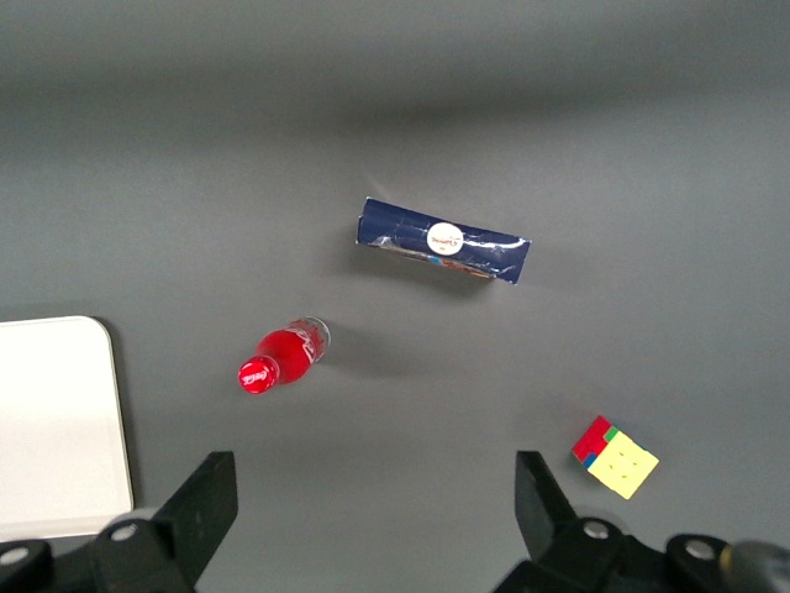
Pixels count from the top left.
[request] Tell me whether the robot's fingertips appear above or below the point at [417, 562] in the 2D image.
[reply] above
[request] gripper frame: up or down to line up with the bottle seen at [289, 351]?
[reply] down
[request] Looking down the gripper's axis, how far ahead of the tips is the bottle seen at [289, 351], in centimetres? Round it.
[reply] 28 centimetres
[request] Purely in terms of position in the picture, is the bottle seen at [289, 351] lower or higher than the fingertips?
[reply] higher
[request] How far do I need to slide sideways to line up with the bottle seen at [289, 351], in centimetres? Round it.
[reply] 9 centimetres left
